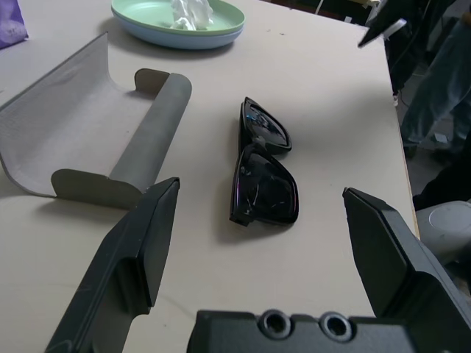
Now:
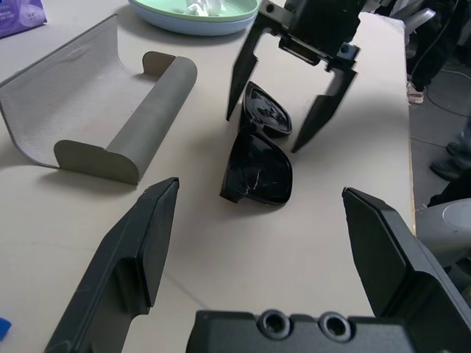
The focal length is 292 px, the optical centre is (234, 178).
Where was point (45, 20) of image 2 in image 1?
[26, 36]
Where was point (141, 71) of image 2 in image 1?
[133, 88]
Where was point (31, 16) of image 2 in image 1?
[11, 32]
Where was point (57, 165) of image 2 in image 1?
[54, 195]
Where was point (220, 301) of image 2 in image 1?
hidden
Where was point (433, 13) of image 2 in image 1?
[405, 22]
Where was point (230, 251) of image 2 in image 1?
[244, 277]
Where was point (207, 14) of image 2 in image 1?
[195, 27]
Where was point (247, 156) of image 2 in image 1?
[253, 176]
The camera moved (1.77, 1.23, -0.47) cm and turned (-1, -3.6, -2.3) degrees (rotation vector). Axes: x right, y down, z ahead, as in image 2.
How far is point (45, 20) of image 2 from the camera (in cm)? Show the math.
Match in image 1: (26, 36)
Lens distortion: small
With the camera's turn undone = (26, 36) rotated by (1, 3.6, 2.3) degrees = (57, 28)
Shift in x = 57 − 45 = 12 px
Pixels from centre = 57 − 234 = -177 px
Depth = (focal length × move right − pixels from centre × move ahead) / shift = (292 × 1.77 − (-177) × (-0.47)) / 12 = (516.84 − 83.19) / 12 = 433.65 / 12 = 36.1 cm
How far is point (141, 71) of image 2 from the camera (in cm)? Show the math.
Match in image 1: (133, 88)
Lens distortion: small
With the camera's turn undone = (133, 88) rotated by (1, 3.6, 2.3) degrees = (156, 81)
Shift in x = 156 − 141 = 15 px
Pixels from centre = 156 − 234 = -78 px
Depth = (focal length × move right − pixels from centre × move ahead) / shift = (292 × 1.77 − (-78) × (-0.47)) / 15 = (516.84 − 36.66) / 15 = 480.18 / 15 = 32.0 cm
